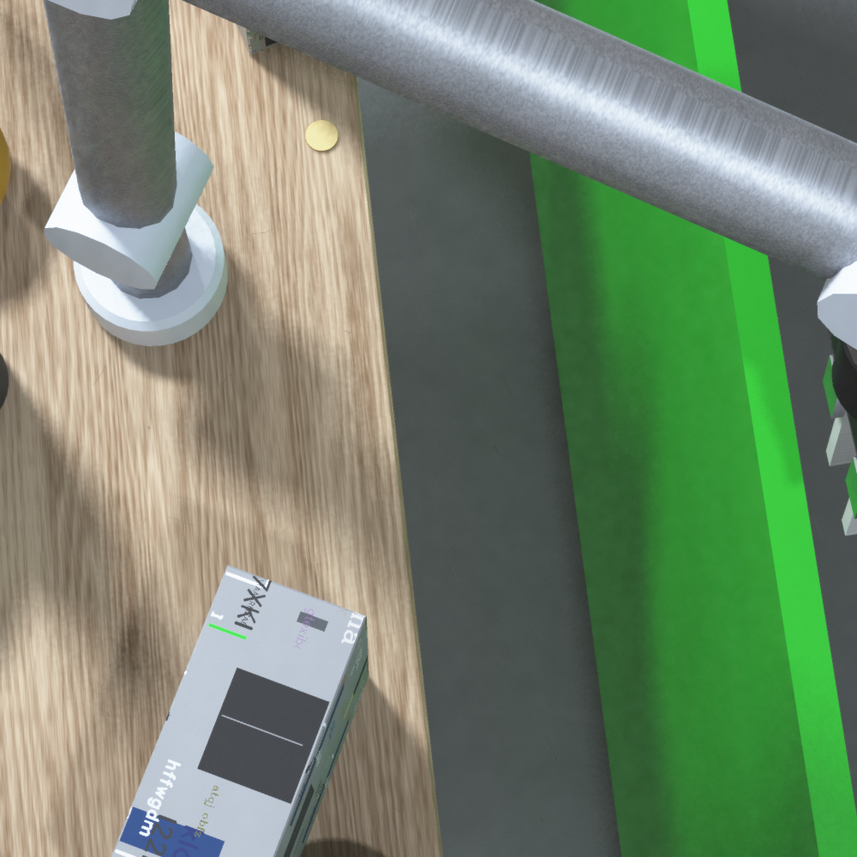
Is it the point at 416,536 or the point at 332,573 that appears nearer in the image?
the point at 332,573

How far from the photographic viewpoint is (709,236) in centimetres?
104.9

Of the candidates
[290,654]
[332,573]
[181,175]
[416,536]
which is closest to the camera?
[290,654]

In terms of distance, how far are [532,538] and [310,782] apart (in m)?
0.855

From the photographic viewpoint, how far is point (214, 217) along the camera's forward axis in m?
1.117

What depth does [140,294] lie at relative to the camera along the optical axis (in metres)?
1.061

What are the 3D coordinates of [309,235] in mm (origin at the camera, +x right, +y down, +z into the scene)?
(-64, -105, 1115)

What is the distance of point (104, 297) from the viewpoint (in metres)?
1.067

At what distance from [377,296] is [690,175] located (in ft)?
1.472

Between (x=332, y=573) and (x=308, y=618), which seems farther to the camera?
(x=332, y=573)

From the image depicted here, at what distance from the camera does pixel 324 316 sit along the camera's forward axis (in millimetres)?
1104

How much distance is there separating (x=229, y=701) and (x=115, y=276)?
248 millimetres

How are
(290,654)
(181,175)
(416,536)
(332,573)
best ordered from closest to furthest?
(290,654) → (181,175) → (332,573) → (416,536)

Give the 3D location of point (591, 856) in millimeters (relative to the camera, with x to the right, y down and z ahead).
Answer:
(133, 348, 1676)

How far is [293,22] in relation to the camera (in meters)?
0.667

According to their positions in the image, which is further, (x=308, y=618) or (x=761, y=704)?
(x=761, y=704)

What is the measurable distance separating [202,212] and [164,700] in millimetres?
255

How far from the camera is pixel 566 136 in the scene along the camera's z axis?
0.673 m

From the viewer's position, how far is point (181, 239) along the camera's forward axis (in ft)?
3.371

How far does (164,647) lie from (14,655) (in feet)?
0.250

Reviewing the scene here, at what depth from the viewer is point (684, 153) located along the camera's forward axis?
26.41 inches

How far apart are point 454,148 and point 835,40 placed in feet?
1.181

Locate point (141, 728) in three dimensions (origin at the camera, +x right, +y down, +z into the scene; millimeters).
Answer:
(-146, 153, 1048)
